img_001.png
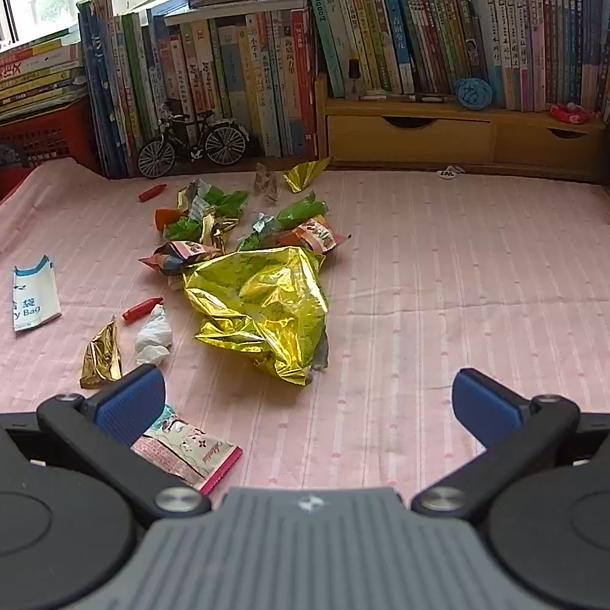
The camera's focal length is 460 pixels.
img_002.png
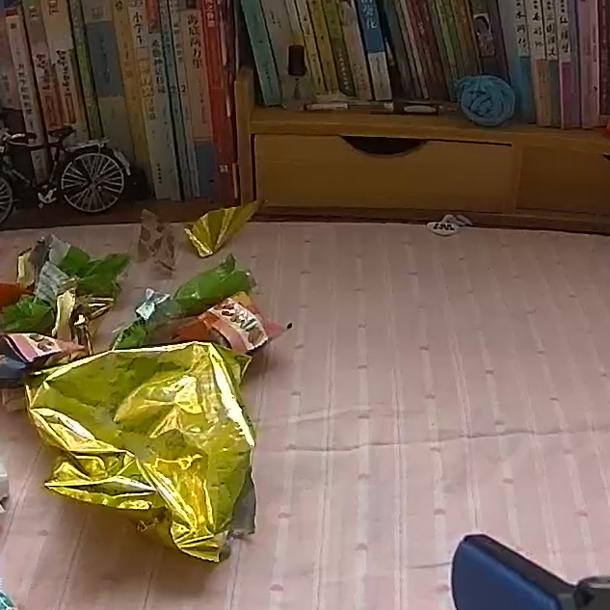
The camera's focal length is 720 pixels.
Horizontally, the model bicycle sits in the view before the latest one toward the left.
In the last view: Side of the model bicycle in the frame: left.
